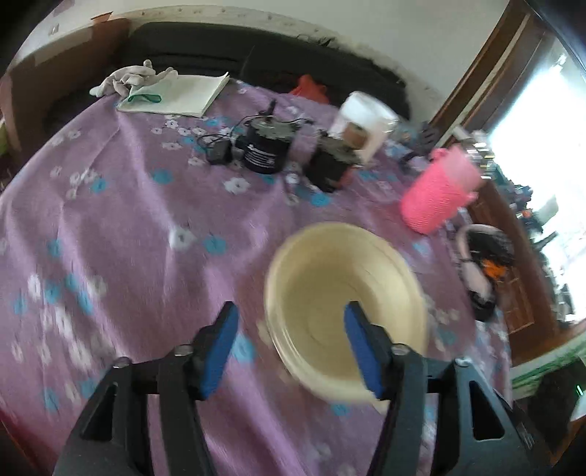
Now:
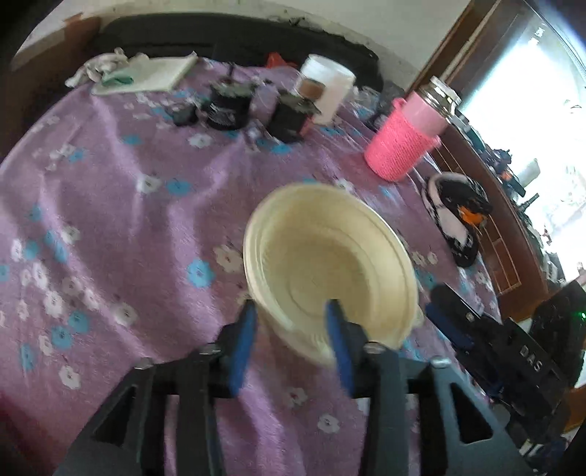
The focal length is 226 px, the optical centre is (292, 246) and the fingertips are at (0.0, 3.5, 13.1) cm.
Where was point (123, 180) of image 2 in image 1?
[153, 227]
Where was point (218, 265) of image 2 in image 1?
[261, 341]
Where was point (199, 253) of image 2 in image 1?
[241, 328]
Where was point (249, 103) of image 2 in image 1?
[289, 145]
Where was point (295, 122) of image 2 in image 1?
[336, 171]
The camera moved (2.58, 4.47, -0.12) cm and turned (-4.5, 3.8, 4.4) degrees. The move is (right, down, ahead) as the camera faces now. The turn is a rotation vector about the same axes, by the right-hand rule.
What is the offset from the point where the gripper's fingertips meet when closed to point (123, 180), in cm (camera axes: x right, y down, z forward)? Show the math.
Same point in image 1: (153, 227)
Lens distortion: too large to triangulate
Estimated depth ~ 17.0 cm
Right of the camera ~ -16.7 cm
Down from the camera ~ -6.5 cm
From the fingertips = (right, down, depth) - fingertips = (-16.7, -6.5, 17.0) - (0.0, 3.5, 13.1) = (-16.7, -10.0, 3.9) cm
Between the fingers? no
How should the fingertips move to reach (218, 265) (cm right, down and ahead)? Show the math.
Same point in image 1: (261, 341)
Lens distortion: too large to triangulate
Estimated depth ~ 16.2 cm
Right of the camera ~ -5.5 cm
Down from the camera ~ 1.4 cm
From the fingertips = (right, down, depth) - fingertips = (-5.5, 1.4, 16.2) - (0.0, 3.5, 13.1) = (-5.5, -2.1, 3.1) cm
Between the fingers? no
